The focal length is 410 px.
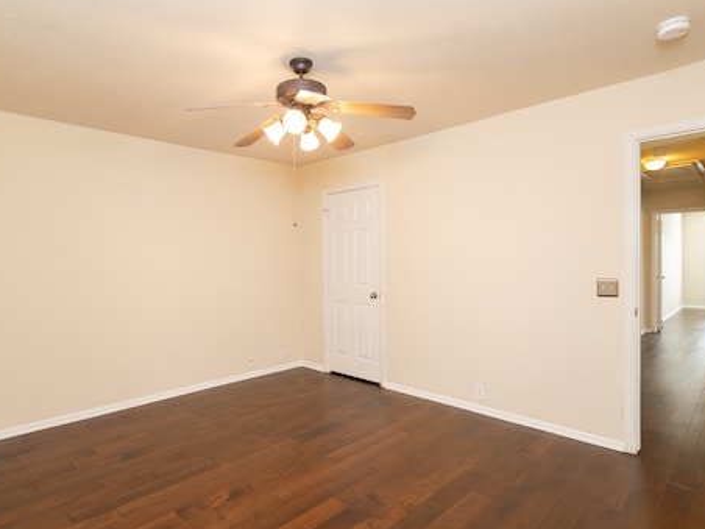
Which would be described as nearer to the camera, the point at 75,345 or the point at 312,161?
the point at 75,345

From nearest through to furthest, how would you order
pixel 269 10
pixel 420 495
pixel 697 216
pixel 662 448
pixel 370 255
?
pixel 269 10 → pixel 420 495 → pixel 662 448 → pixel 370 255 → pixel 697 216

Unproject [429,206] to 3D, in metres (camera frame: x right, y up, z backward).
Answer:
(0.73, 0.56, -4.05)

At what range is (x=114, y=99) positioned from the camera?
9.56 feet

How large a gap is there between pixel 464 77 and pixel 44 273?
360cm

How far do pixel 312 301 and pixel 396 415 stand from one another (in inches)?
78.9

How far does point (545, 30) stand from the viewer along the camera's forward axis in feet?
7.33

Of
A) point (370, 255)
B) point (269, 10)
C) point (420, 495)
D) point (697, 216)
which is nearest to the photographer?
point (269, 10)

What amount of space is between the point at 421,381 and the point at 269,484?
203 centimetres

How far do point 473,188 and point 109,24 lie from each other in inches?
115

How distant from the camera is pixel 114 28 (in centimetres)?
204

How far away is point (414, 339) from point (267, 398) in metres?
1.59

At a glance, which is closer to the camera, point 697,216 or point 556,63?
point 556,63

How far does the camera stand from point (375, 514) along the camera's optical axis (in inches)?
88.3

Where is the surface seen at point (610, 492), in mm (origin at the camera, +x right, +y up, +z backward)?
(1491, -1329, -2483)

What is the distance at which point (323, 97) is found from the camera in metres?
2.21

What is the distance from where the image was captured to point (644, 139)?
9.60 feet

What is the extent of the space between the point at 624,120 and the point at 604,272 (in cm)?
106

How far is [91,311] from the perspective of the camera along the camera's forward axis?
11.6 ft

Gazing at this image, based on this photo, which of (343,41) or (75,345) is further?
(75,345)

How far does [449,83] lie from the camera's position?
112 inches

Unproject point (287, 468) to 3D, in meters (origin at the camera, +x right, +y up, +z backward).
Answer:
(-0.44, -1.36, -2.70)

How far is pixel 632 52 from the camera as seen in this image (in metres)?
2.53
